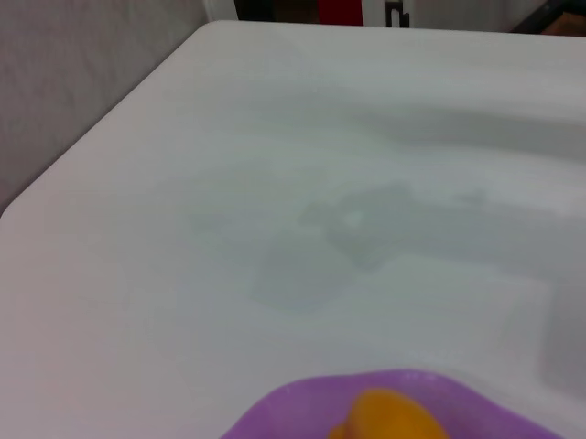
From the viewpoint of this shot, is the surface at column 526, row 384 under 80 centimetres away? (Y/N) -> Y
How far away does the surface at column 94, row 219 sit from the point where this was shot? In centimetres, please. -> Somewhere near 53.7 centimetres.
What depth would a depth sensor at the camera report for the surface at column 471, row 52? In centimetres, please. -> Approximately 64.5 centimetres.
